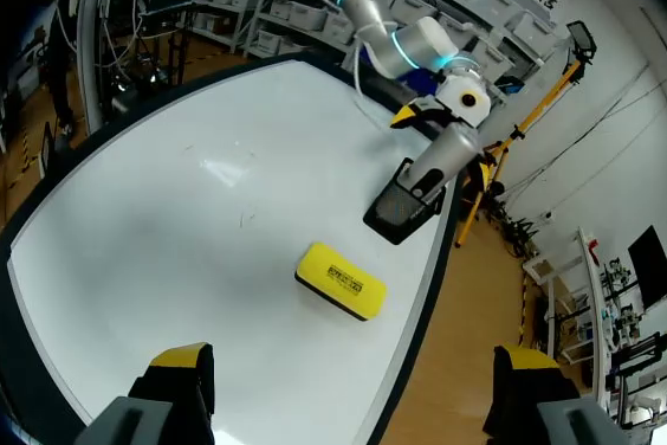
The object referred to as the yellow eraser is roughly 112 mm long.
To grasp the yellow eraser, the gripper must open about 54 mm.
